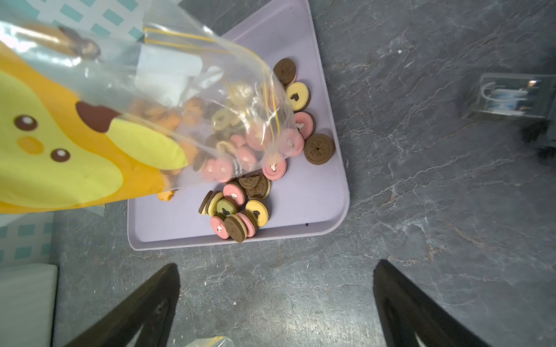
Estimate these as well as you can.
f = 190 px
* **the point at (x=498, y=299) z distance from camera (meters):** 0.14
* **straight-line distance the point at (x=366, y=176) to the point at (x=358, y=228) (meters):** 0.05
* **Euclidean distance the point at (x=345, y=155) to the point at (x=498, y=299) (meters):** 0.15
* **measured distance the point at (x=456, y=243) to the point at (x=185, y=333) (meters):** 0.34
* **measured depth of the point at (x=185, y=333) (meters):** 0.27
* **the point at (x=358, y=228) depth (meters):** 0.19
